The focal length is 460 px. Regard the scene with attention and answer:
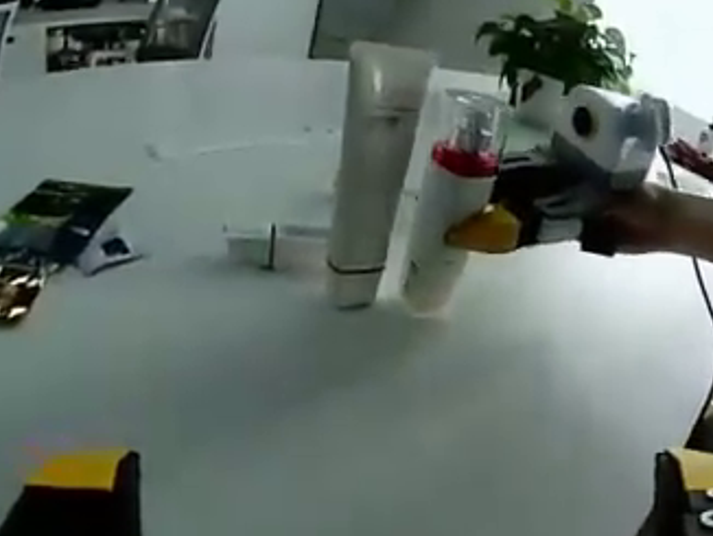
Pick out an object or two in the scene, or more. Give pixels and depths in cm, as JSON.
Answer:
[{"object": "round white tabletop", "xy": [241, 447], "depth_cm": 22.9}, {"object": "green potted plant", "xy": [563, 57], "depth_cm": 88.7}, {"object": "tall white squeeze tube", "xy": [370, 173], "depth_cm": 28.5}]

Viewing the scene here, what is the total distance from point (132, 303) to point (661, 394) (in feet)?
1.347

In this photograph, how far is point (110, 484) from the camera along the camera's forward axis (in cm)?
8.5

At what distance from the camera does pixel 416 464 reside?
0.237 m

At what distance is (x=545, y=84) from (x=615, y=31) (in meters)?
0.329

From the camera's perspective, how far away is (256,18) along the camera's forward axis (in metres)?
2.595

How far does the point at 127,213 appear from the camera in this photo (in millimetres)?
396

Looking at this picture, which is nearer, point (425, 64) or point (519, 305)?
point (425, 64)

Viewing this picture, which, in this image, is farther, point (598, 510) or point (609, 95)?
point (609, 95)

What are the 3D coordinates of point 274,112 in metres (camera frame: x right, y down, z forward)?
(-0.136, -0.249, 0.709)

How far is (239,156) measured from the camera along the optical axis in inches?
21.34

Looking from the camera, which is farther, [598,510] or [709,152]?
[709,152]

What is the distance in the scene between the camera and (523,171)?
0.332 meters

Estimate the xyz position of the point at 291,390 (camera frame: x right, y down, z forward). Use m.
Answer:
(-0.039, 0.073, 0.269)

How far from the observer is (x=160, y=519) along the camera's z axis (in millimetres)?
184

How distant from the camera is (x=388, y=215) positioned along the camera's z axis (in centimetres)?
30.9

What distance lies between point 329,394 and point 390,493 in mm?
73

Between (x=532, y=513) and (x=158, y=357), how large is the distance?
238mm
